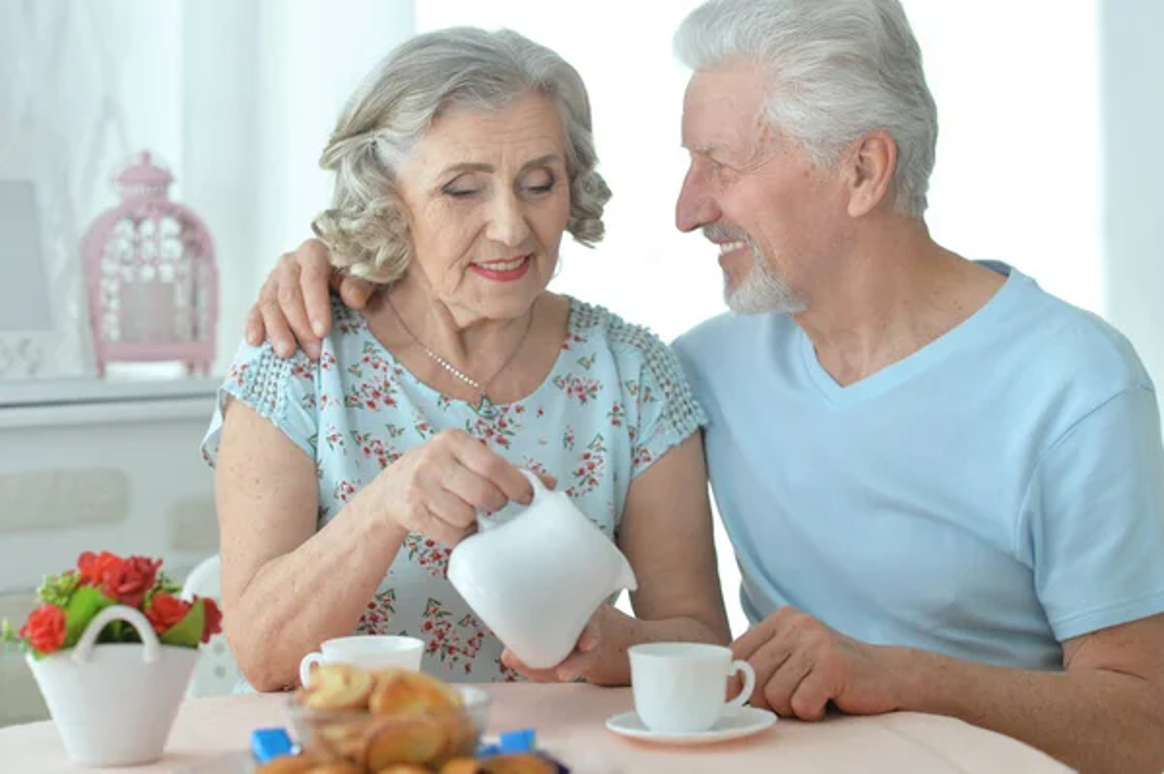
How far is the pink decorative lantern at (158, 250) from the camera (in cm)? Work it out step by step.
Opposite edges: (143, 152), (161, 362)
Actual span ≈ 30.8 cm
Apparent span = sqrt((161 - 143)^2 + (362 - 152)^2) = 211 px
Focal length ≈ 2290 px
Depth = focal length * actual span / apparent span = 2290 * 30.8 / 211 = 334.3 cm
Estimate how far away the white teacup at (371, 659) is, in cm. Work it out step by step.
Opposite edges: (300, 663), (424, 649)
Actual span ≈ 10.1 cm
Apparent span = sqrt((424 - 300)^2 + (663 - 649)^2) = 125 px
Depth = focal length * actual span / apparent span = 2290 * 10.1 / 125 = 185.0 cm
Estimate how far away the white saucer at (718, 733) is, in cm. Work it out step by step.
Opposite edges: (607, 729), (775, 723)
Actual span ≈ 13.8 cm
Apparent span = sqrt((775 - 607)^2 + (729 - 723)^2) = 168 px
Depth = focal length * actual span / apparent span = 2290 * 13.8 / 168 = 188.1 cm
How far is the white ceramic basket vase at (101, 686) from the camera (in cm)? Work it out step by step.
Opposite edges: (26, 659), (197, 659)
Actual span ≈ 13.1 cm
Apparent span = 197 - 26 = 171 px
Depth = focal length * actual span / apparent span = 2290 * 13.1 / 171 = 175.4 cm
